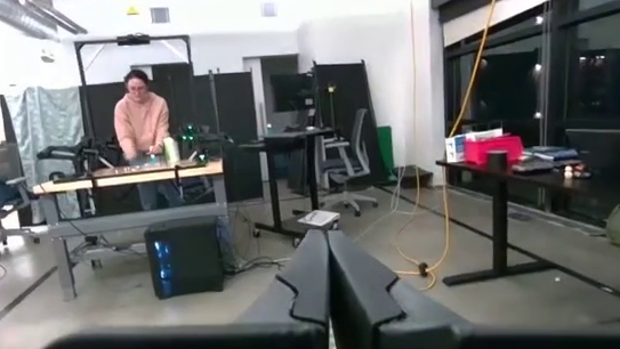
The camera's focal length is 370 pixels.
What's the spatial distance between point (182, 69) and point (16, 167), in meters? No need to be exact. Just the number. 2.1
how far away is point (472, 208) from point (418, 139)
(Unit: meters) No need to be exact. Just the number. 1.4
Let me know the depth of point (472, 208). (Unit: meters) No need to be exact. Just the number. 3.9
How far back from the lens is point (182, 69), in meters? No need to be exact. Just the number. 4.2
Work out which of point (606, 232) and point (233, 45) is closer to the camera. point (606, 232)
Which sits closer to the camera, point (418, 139) or point (578, 83), in this frame? point (578, 83)
